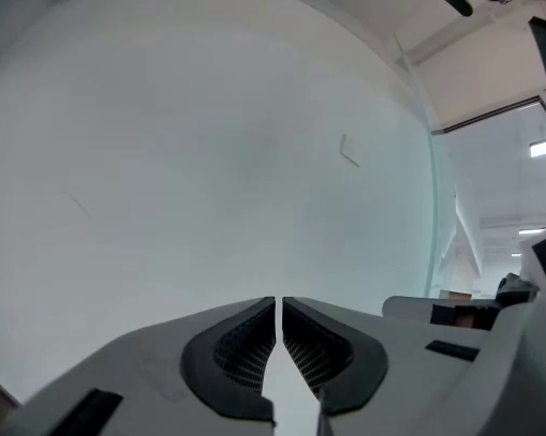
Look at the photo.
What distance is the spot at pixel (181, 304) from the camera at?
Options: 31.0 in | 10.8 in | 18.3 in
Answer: 10.8 in
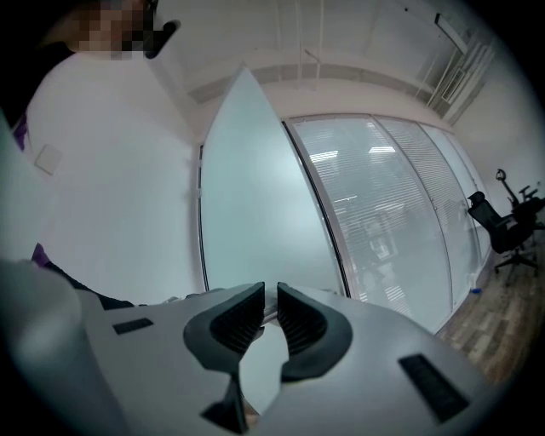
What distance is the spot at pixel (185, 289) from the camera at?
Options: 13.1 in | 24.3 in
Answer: 24.3 in
